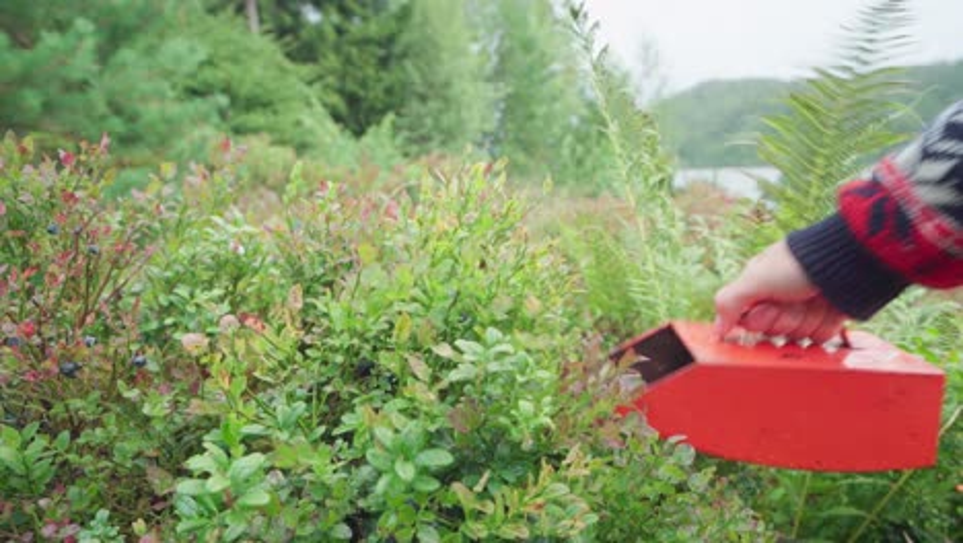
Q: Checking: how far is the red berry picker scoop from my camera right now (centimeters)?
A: around 58.4 cm
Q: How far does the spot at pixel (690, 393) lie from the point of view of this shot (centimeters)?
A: around 59.4 cm
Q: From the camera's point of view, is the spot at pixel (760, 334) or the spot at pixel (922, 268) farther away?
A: the spot at pixel (760, 334)
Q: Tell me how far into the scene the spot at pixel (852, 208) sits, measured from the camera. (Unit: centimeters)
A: around 53.1 cm
